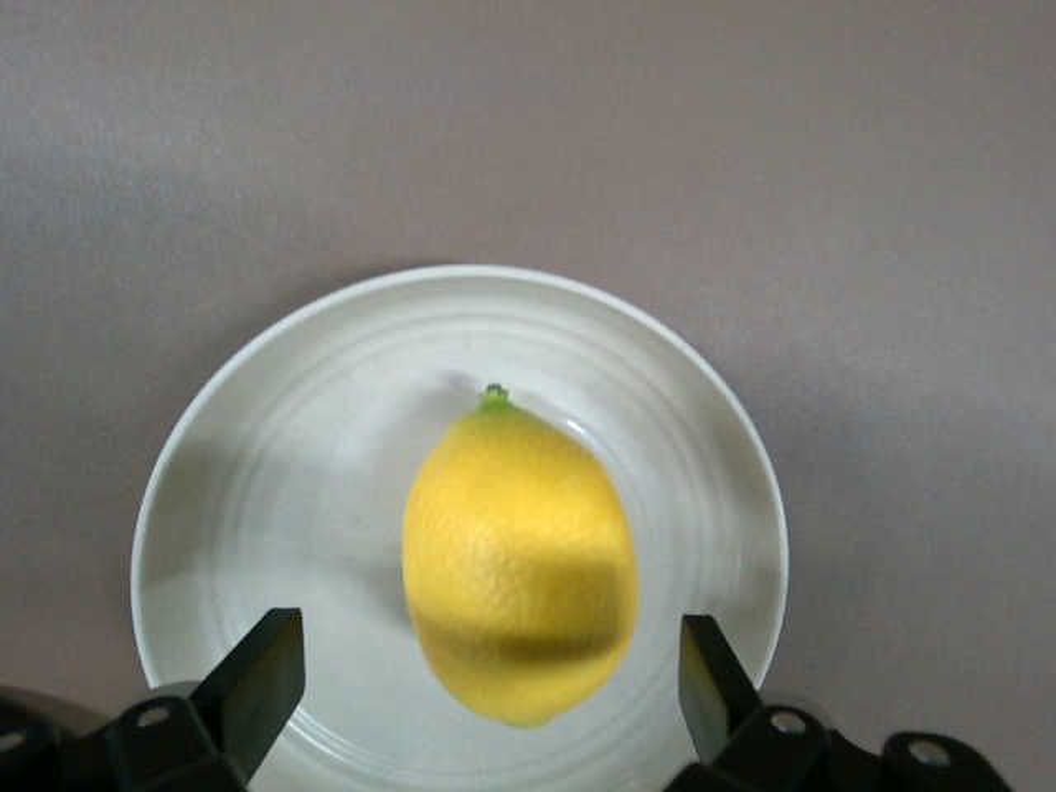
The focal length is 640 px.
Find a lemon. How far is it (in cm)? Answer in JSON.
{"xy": [518, 551], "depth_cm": 16.1}
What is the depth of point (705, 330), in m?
0.21
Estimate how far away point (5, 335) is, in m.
0.19
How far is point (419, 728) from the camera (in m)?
0.22
